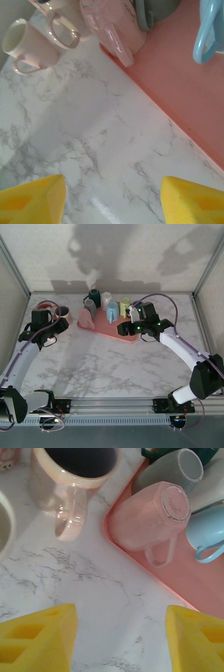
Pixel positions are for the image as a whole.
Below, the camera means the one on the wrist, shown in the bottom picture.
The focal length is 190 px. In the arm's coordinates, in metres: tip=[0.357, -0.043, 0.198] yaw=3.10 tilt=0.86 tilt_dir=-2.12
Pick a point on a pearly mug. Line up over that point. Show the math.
Pearly mug: at (75, 469)
Going straight down, the gripper lands at: (55, 601)
Offset right in the picture ≈ 0.009 m
Offset up in the picture ≈ 0.193 m
Picture right, in the arm's axes = (cos(yaw), sin(yaw)) = (cos(3.10), sin(3.10)) = (-0.999, 0.042)
Picture up, in the arm's axes = (-sin(yaw), cos(yaw)) = (-0.042, -0.999)
Move = offset right × picture right + offset up × picture up = 0.009 × (-0.999, 0.042) + 0.193 × (-0.042, -0.999) = (-0.017, -0.192) m
Target = tip + move = (0.357, -0.043) + (-0.017, -0.192) = (0.340, -0.235) m
Distance to move = √((-0.017)² + (-0.192)²) = 0.193 m
Lined up to begin with (within 0.02 m)? 0.193 ≥ 0.02, so no
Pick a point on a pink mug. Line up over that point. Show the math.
Pink mug: at (149, 520)
Going straight down, the gripper lands at: (55, 601)
Offset right in the picture ≈ 0.086 m
Offset up in the picture ≈ 0.100 m
Picture right, in the arm's axes = (cos(yaw), sin(yaw)) = (cos(3.10), sin(3.10)) = (-0.999, 0.042)
Picture up, in the arm's axes = (-sin(yaw), cos(yaw)) = (-0.042, -0.999)
Move = offset right × picture right + offset up × picture up = 0.086 × (-0.999, 0.042) + 0.100 × (-0.042, -0.999) = (-0.090, -0.096) m
Target = tip + move = (0.357, -0.043) + (-0.090, -0.096) = (0.267, -0.139) m
Distance to move = √((-0.090)² + (-0.096)²) = 0.132 m
Lined up to begin with (within 0.02 m)? 0.132 ≥ 0.02, so no
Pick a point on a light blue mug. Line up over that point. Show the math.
Light blue mug: at (212, 527)
Going straight down, the gripper lands at: (55, 601)
Offset right in the picture ≈ 0.254 m
Offset up in the picture ≈ 0.133 m
Picture right, in the arm's axes = (cos(yaw), sin(yaw)) = (cos(3.10), sin(3.10)) = (-0.999, 0.042)
Picture up, in the arm's axes = (-sin(yaw), cos(yaw)) = (-0.042, -0.999)
Move = offset right × picture right + offset up × picture up = 0.254 × (-0.999, 0.042) + 0.133 × (-0.042, -0.999) = (-0.259, -0.122) m
Target = tip + move = (0.357, -0.043) + (-0.259, -0.122) = (0.098, -0.165) m
Distance to move = √((-0.259)² + (-0.122)²) = 0.286 m
Lined up to begin with (within 0.02 m)? 0.286 ≥ 0.02, so no
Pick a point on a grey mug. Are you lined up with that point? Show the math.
Grey mug: at (174, 469)
Going straight down, the gripper lands at: (55, 601)
Offset right in the picture ≈ 0.128 m
Offset up in the picture ≈ 0.184 m
Picture right, in the arm's axes = (cos(yaw), sin(yaw)) = (cos(3.10), sin(3.10)) = (-0.999, 0.042)
Picture up, in the arm's axes = (-sin(yaw), cos(yaw)) = (-0.042, -0.999)
Move = offset right × picture right + offset up × picture up = 0.128 × (-0.999, 0.042) + 0.184 × (-0.042, -0.999) = (-0.136, -0.178) m
Target = tip + move = (0.357, -0.043) + (-0.136, -0.178) = (0.221, -0.221) m
Distance to move = √((-0.136)² + (-0.178)²) = 0.224 m
Lined up (within 0.02 m)? 0.224 ≥ 0.02, so no
